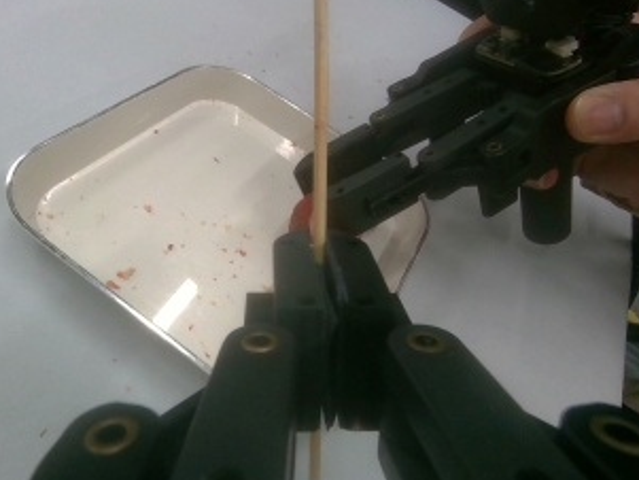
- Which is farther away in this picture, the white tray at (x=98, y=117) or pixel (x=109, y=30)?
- Pixel (x=109, y=30)
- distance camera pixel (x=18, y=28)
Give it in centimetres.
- Approx. 23.4cm
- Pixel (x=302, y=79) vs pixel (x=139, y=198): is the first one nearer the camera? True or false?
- False
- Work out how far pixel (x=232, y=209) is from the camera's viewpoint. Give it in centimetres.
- Approx. 21.3cm
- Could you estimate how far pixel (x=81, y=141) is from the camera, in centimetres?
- Approx. 18.8cm
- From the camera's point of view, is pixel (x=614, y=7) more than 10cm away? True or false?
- True
